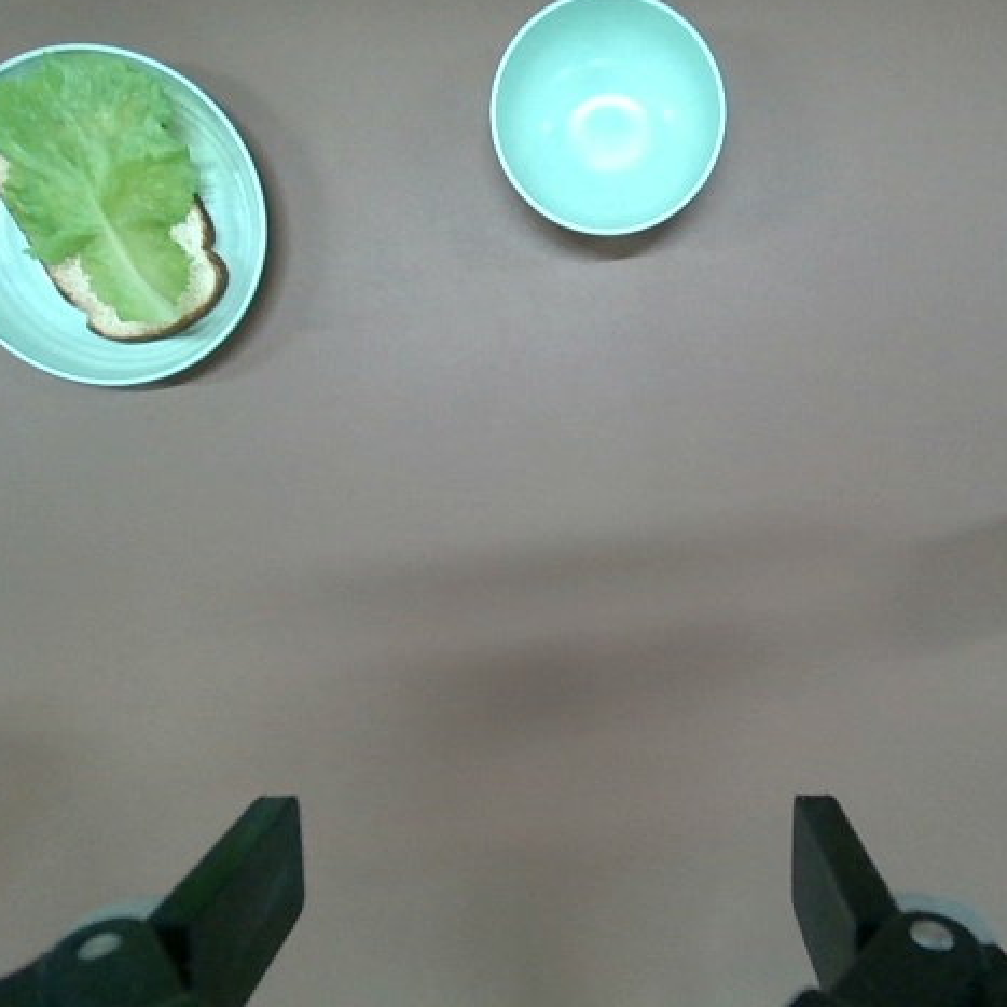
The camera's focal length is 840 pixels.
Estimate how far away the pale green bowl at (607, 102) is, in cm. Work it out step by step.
Real size ≈ 13.5 cm
Edges: (492, 112), (725, 112)
Size in pixels = 725 - 492 = 233 px
Distance = focal length · real size / size in pixels = 840 · 13.5 / 233 = 48.7 cm
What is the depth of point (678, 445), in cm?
55.4
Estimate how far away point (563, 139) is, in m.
0.517
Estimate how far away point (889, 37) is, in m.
0.520
